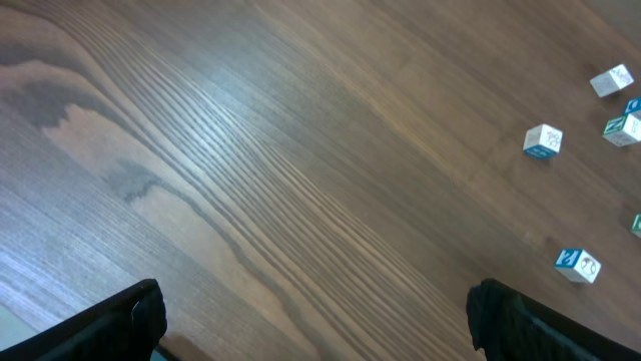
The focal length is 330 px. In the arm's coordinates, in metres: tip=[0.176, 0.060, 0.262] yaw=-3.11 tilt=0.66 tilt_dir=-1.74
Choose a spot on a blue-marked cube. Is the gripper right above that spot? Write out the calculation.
Blue-marked cube: pixel (577, 265)
Spot straight below the gripper: (281, 256)
Gap right in the image ≈ 0.356 m
Gap up in the image ≈ -0.010 m
Image right, in the arm's axes = (cos(yaw), sin(yaw)) = (cos(-3.11), sin(-3.11)) = (-1.000, -0.032)
Image up, in the arm's axes = (-sin(yaw), cos(yaw)) = (0.032, -1.000)
Move = gap right × image right + gap up × image up = 0.356 × (-1.000, -0.032) + (-0.010) × (0.032, -1.000) = (-0.356, -0.001) m
New position = tip + move = (0.176, 0.060) + (-0.356, -0.001) = (-0.180, 0.059) m
Length of the move = √((-0.356)² + (-0.001)²) = 0.356 m
Lined up (within 0.02 m)? 0.356 ≥ 0.02, so no
